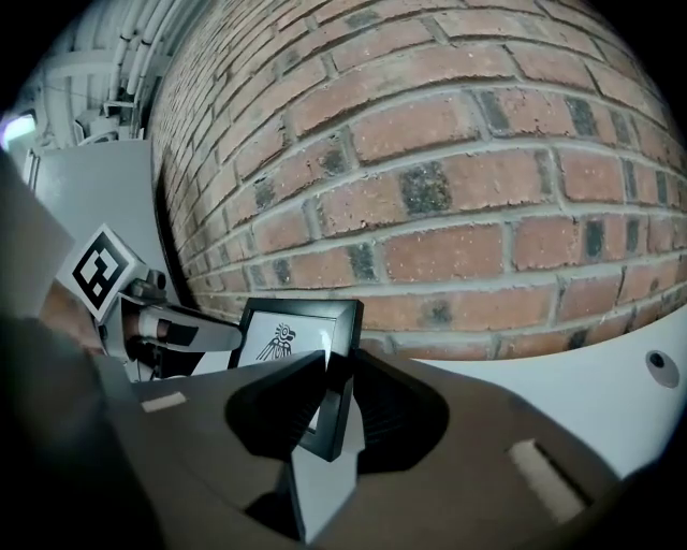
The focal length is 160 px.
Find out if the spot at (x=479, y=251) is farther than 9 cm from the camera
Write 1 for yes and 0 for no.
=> 1
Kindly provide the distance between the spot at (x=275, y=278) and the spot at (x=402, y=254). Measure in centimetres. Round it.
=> 18 cm
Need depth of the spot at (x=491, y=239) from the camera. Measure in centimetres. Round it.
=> 11 cm
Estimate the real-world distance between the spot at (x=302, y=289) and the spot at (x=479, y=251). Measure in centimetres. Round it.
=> 21 cm
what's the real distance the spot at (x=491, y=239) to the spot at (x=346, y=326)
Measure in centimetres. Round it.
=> 14 cm
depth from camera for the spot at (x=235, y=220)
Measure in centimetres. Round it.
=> 24 cm
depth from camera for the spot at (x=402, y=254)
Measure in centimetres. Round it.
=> 15 cm
